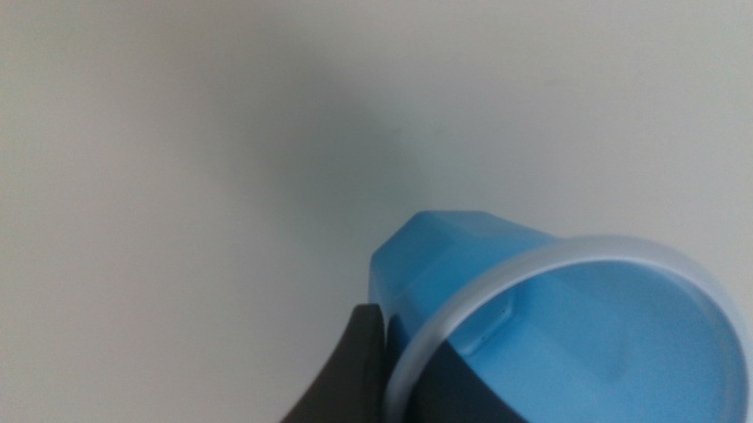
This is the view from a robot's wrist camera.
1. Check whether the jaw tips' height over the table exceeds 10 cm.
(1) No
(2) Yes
1
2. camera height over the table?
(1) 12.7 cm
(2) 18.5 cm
2
